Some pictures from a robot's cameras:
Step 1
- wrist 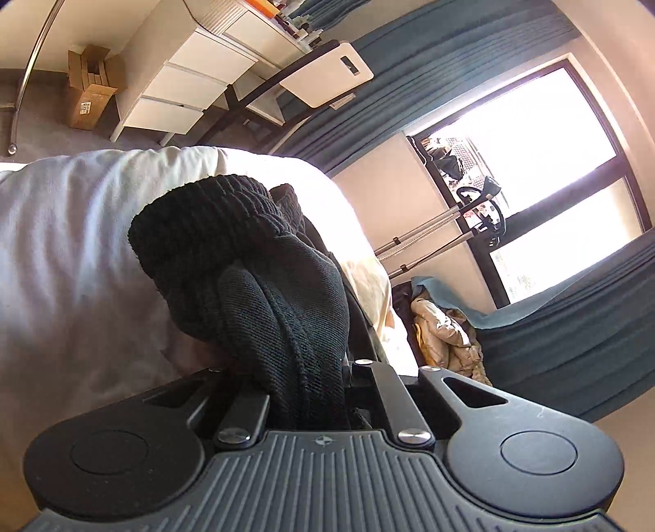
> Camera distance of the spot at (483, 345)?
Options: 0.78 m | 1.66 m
1.66 m
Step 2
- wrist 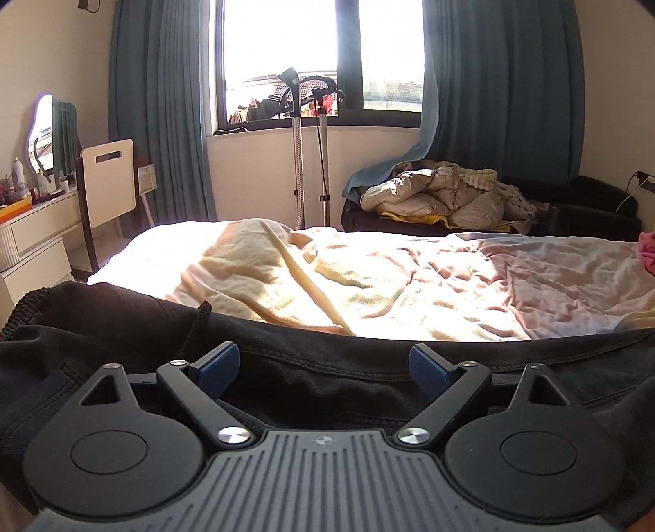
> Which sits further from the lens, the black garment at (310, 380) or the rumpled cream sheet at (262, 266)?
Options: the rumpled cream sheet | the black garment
the rumpled cream sheet
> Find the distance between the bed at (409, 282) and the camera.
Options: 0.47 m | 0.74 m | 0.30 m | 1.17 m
0.47 m
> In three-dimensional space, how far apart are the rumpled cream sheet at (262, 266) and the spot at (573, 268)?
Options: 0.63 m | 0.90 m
0.63 m
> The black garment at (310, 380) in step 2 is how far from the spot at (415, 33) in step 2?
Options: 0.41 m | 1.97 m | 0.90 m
1.97 m
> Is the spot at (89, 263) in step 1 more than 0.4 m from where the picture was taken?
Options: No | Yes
No
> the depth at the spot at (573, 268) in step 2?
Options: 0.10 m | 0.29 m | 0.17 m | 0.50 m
0.50 m
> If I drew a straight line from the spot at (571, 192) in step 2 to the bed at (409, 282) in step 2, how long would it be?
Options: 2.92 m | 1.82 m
1.82 m
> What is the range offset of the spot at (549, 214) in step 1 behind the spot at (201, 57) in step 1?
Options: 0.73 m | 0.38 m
0.73 m
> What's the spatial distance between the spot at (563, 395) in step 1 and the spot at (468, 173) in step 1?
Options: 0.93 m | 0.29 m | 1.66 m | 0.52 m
1.66 m
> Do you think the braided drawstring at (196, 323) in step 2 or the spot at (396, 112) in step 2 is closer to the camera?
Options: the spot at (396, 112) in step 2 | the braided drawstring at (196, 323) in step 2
the braided drawstring at (196, 323) in step 2
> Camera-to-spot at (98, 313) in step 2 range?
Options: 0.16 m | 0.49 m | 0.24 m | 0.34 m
0.24 m
